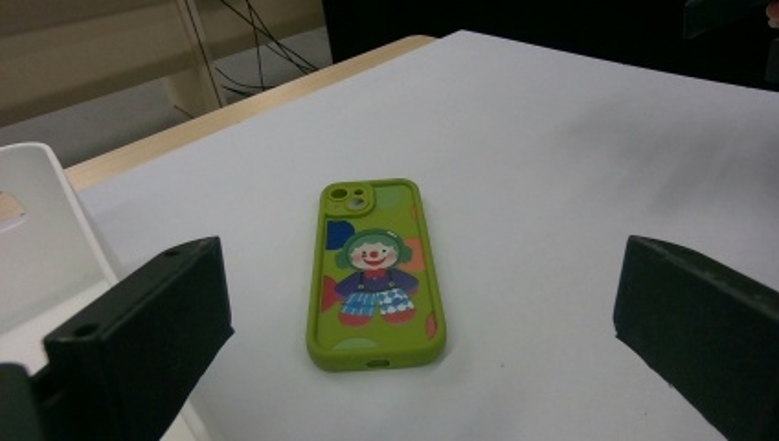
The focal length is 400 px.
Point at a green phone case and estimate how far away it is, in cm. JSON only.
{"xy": [377, 324], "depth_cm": 22.0}
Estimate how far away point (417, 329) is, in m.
0.216
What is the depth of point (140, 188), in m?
0.354
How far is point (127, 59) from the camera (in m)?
1.422
